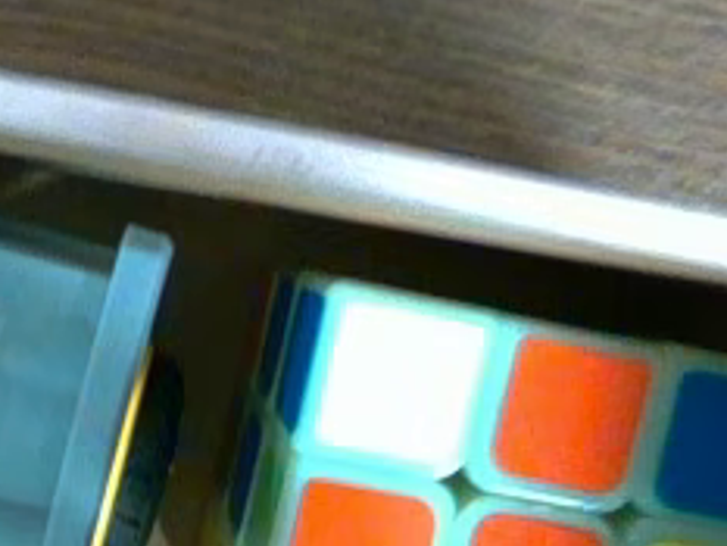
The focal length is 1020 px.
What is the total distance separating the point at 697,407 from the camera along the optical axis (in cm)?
11.7

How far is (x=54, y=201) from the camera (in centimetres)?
15.5

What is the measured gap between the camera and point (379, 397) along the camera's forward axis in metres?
0.109

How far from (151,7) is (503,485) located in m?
0.091

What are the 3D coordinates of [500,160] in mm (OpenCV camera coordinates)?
(21, -18, 171)

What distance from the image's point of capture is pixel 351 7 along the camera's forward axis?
16.3 centimetres

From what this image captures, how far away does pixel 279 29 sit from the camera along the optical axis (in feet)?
0.528

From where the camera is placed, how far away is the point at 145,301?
0.092 metres

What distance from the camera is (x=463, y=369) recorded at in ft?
0.363

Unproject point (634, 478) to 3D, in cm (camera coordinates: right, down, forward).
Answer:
(2.9, 2.2, 11.6)

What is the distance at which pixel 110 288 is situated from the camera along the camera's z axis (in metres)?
0.092

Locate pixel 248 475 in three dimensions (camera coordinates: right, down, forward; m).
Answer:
(-0.015, 0.026, 0.129)

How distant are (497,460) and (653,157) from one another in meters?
0.082

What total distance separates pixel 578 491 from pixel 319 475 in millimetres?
28

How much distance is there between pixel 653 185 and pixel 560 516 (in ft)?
0.260

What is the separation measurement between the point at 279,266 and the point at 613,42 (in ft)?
0.213

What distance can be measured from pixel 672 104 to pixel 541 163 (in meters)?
0.024

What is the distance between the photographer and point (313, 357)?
0.108 meters
